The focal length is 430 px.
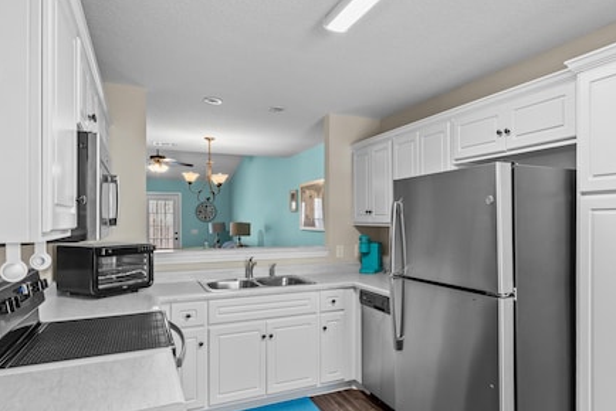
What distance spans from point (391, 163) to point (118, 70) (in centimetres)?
207

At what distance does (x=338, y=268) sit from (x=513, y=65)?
2284 mm

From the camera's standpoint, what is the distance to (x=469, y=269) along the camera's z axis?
192cm

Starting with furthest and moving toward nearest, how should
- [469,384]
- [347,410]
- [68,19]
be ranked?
[347,410] > [469,384] > [68,19]

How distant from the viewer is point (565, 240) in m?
1.91

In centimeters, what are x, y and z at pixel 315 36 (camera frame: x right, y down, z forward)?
(5, -93, 241)

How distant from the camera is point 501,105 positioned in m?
2.48

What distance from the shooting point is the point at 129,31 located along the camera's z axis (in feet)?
8.04

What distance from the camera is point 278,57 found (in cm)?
274

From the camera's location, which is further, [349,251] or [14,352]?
[349,251]

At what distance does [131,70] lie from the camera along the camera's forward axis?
3066mm

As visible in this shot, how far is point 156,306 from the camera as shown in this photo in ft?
7.96

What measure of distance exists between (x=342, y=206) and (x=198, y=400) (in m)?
2.05

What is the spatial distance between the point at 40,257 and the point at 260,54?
6.03ft

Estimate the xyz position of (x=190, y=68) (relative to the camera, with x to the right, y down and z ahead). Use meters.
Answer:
(-0.76, -0.91, 3.02)

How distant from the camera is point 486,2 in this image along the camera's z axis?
1936 mm

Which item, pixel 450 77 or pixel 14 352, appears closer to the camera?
pixel 14 352

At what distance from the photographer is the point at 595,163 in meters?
1.80

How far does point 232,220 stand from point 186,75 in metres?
7.15

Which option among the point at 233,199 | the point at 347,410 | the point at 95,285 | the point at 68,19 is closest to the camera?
the point at 68,19

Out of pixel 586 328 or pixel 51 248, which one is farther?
pixel 51 248

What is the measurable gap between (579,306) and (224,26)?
2237mm

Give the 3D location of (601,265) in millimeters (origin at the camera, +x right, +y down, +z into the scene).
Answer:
(1298, 267, 1758)
